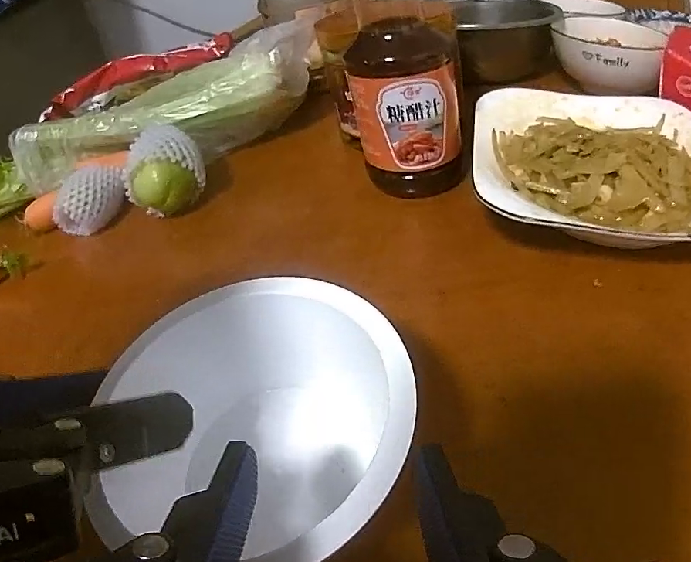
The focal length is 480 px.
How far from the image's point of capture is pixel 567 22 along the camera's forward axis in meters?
0.371

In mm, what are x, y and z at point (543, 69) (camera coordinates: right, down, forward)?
(186, -203, 393)

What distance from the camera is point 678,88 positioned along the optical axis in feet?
0.850

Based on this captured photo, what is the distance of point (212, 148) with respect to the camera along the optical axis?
0.376m

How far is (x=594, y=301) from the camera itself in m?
0.200

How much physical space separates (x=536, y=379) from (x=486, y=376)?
0.021 metres

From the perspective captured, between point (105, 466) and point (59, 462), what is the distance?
0.120ft

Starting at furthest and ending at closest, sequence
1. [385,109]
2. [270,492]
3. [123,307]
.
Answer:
1. [123,307]
2. [385,109]
3. [270,492]

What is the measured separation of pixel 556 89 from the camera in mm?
373

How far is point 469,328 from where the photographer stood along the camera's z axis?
0.205 meters

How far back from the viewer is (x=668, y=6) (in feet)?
2.630

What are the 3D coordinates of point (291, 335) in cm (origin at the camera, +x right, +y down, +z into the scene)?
(-2.0, 1.9, 17.1)

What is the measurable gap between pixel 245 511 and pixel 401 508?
0.074m

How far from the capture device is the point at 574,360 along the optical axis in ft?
0.592

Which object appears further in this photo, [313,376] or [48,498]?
[313,376]

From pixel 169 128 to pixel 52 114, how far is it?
0.186 meters

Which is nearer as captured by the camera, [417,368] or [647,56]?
[417,368]

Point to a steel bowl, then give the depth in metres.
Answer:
[502, 32], 0.344 metres
